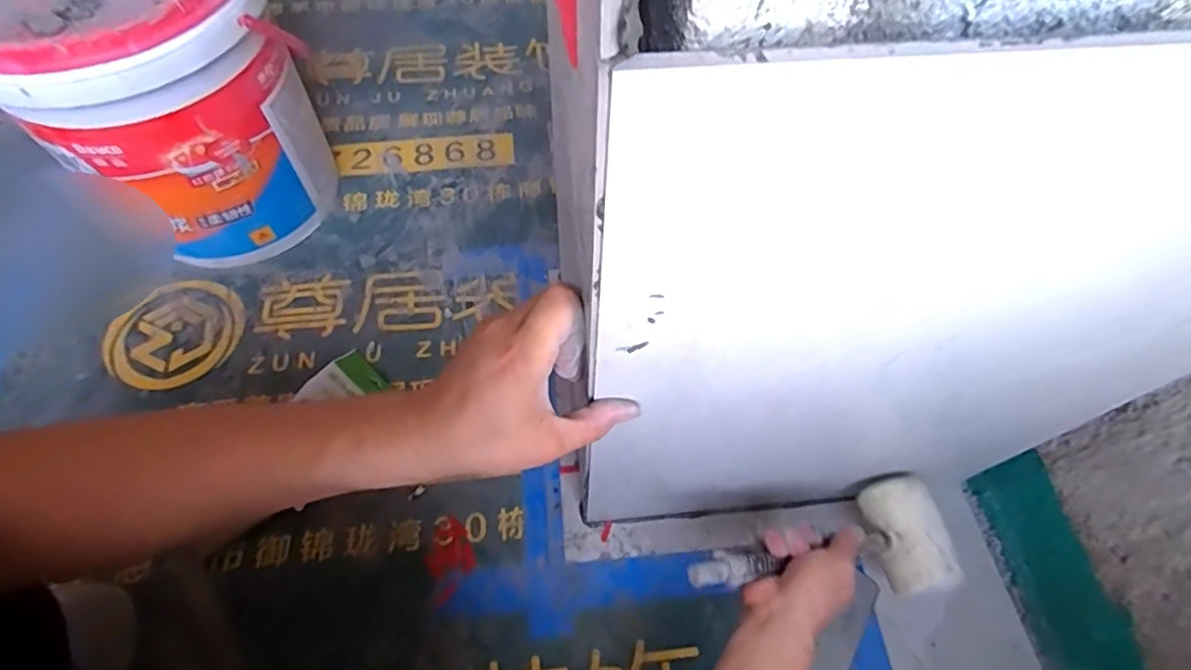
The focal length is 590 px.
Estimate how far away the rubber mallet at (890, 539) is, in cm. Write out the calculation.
Edge pixels: (694, 586), (938, 506)
Physical span ≈ 22.9 cm
Span in pixels = √((938 - 694)² + (586 - 506)²) = 257 px
Distance = focal length × physical span / span in pixels = 590 × 22.9 / 257 = 52.6 cm
